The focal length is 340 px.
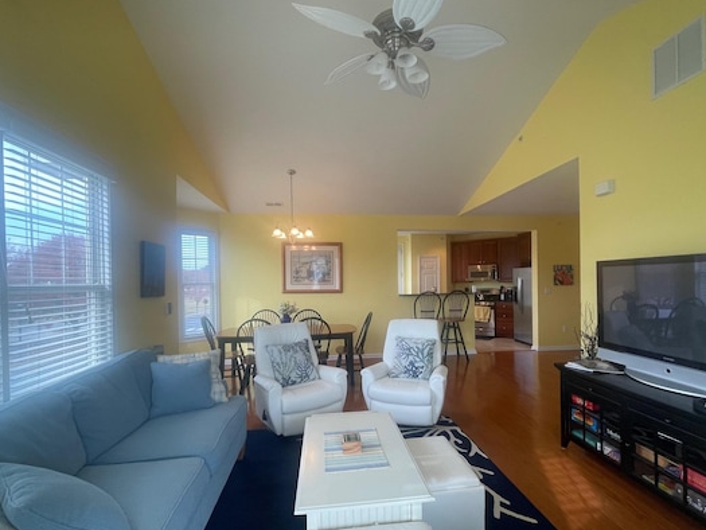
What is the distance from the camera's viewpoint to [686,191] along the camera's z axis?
215cm

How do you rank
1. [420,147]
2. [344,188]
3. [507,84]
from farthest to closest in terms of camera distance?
[344,188] > [420,147] > [507,84]

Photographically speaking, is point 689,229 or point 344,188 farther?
point 344,188

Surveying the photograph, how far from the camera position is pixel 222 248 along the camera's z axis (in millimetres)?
5779

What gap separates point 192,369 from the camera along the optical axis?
241 cm

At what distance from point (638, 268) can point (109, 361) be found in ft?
11.9

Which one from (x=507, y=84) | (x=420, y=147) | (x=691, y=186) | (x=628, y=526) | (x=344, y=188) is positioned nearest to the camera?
(x=628, y=526)

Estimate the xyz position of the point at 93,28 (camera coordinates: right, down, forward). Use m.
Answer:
(-1.73, -1.57, 2.45)

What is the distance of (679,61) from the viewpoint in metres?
2.19

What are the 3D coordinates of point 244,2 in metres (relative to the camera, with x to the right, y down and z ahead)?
(-0.80, -1.93, 2.67)

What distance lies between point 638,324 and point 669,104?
4.90 ft

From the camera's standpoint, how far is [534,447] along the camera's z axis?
254 centimetres

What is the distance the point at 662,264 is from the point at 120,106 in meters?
3.95

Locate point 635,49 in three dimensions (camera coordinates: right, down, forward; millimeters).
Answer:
(2086, -1583, 2520)

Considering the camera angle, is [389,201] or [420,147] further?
[389,201]

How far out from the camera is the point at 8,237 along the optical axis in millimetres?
1812

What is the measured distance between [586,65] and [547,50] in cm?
36

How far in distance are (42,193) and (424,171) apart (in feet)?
13.0

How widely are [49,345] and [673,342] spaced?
12.2 feet

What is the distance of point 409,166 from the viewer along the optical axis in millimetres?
4651

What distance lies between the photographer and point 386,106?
12.2ft

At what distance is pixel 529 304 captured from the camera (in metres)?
6.37

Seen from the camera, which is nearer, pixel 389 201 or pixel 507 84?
pixel 507 84
